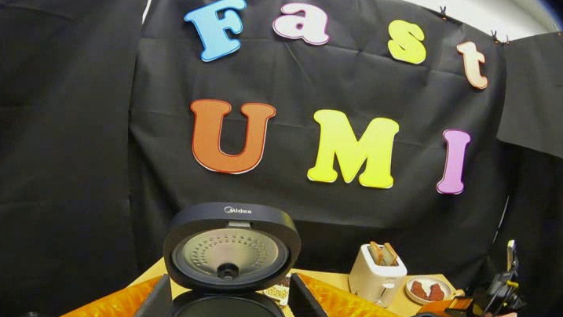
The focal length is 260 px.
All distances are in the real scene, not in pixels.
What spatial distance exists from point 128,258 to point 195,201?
1.517 ft

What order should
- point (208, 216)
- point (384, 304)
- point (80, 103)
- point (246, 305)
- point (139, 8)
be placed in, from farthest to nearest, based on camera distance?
point (139, 8) → point (80, 103) → point (384, 304) → point (246, 305) → point (208, 216)

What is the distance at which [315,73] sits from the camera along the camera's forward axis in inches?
36.26

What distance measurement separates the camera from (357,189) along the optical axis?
3.096 ft

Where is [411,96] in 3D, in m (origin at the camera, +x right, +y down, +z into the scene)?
(0.555, -0.294, 0.925)

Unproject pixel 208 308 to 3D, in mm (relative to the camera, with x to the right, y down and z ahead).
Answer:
(-134, 343, 402)

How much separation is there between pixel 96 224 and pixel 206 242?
2.264ft

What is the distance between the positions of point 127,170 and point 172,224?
0.72 metres

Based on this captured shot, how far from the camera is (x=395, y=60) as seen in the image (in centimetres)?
90.6

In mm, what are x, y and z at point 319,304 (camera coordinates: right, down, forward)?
(23, 82, 105)

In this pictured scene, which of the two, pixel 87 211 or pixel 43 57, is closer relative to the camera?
pixel 43 57

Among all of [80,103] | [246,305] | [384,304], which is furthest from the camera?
[80,103]

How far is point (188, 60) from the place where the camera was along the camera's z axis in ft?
2.99

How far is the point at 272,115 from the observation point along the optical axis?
0.93m

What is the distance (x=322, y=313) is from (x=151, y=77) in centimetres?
104.9

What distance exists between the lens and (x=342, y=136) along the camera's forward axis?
3.063 feet

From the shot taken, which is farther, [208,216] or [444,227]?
[444,227]

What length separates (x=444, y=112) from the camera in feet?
2.90

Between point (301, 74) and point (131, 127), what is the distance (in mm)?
719

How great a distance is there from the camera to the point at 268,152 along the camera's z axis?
3.065 feet

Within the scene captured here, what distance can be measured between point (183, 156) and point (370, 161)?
72.6 centimetres

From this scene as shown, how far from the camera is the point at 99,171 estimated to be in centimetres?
73.8

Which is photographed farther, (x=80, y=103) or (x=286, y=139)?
(x=286, y=139)
